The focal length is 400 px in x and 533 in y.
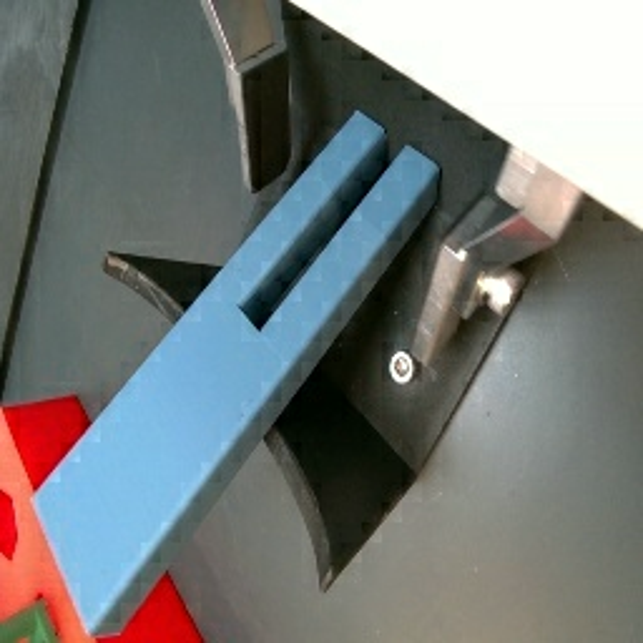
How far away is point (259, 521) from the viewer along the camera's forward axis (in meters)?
0.211

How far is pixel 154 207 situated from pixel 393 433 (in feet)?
0.612

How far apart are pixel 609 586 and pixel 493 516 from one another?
3.7cm

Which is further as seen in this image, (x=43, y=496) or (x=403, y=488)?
(x=403, y=488)

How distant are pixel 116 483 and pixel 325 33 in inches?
5.57

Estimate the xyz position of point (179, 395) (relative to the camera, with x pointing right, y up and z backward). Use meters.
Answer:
(-0.042, -0.017, -0.123)

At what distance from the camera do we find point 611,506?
0.131 metres

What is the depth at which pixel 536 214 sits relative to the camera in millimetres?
92

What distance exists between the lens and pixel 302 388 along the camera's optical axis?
0.523 ft

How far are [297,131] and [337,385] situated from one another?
9.1 cm

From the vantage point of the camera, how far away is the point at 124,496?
4.49 inches

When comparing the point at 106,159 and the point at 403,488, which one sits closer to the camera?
the point at 403,488

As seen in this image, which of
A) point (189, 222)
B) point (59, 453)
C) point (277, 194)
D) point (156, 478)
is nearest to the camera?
point (156, 478)

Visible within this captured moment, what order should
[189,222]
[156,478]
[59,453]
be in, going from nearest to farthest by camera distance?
[156,478] → [189,222] → [59,453]

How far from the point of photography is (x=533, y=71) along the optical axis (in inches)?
2.50

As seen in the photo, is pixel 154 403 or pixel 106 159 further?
pixel 106 159

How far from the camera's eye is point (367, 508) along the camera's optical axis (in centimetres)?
12.6

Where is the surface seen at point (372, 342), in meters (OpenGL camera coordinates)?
(0.025, -0.006, -0.167)

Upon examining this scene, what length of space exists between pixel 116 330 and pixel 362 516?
8.77 inches

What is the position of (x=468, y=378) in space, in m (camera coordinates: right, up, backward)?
(0.058, -0.015, -0.148)

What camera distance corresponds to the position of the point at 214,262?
226 mm

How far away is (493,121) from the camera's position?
7.2cm

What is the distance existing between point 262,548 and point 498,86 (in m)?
0.197
